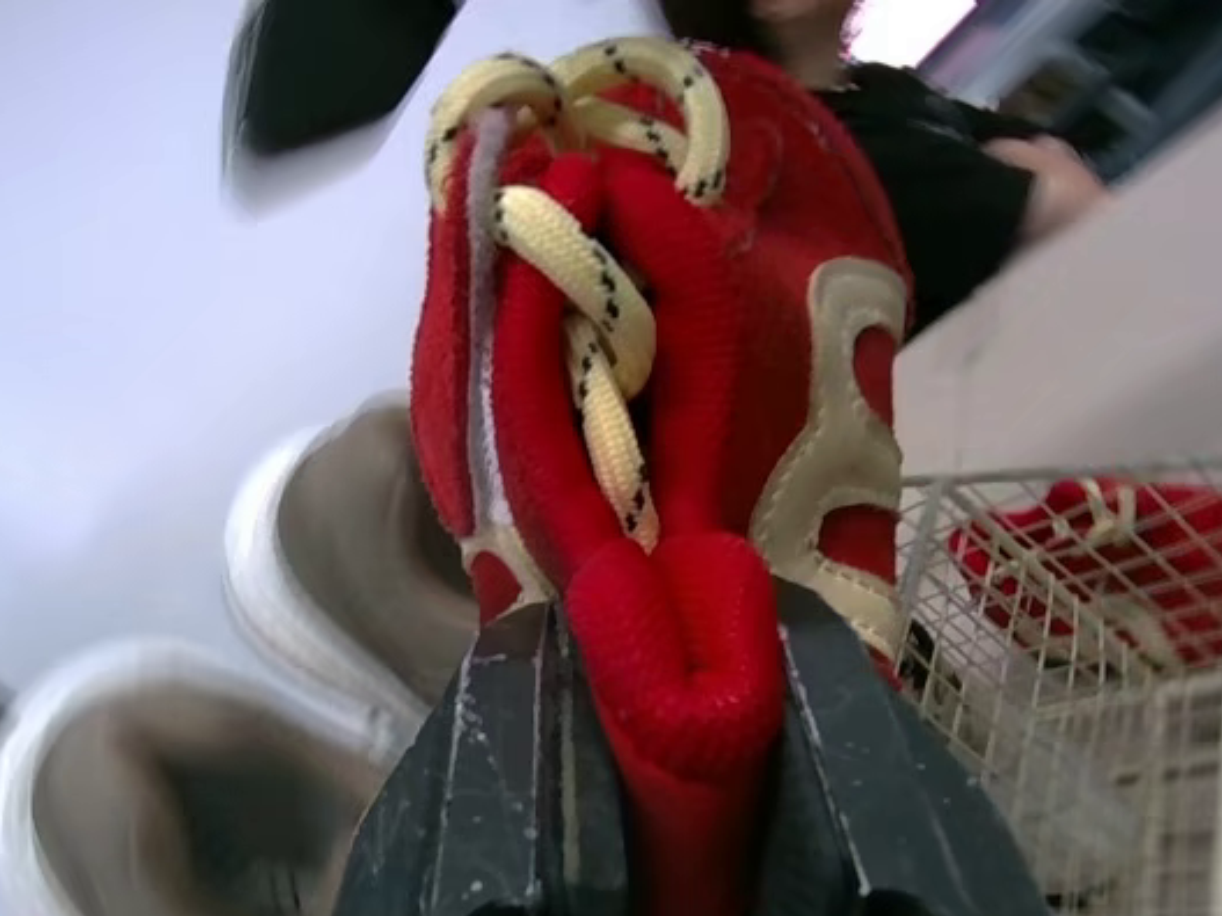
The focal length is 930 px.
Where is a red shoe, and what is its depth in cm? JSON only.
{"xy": [752, 458], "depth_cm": 9.3}
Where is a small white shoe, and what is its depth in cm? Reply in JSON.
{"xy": [170, 810], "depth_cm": 20.7}
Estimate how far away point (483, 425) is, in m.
0.09
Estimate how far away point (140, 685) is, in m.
0.21
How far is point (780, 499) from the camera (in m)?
0.10
